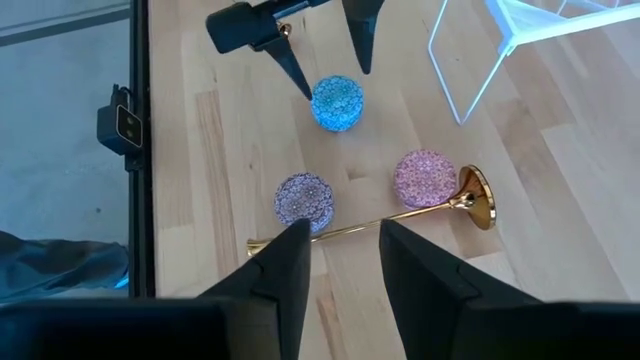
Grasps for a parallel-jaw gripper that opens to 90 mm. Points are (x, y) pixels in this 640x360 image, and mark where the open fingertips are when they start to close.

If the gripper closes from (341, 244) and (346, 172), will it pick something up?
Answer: No

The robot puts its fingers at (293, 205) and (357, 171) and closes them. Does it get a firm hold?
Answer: No

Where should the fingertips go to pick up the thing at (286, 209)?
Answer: [[271, 220], [340, 192]]

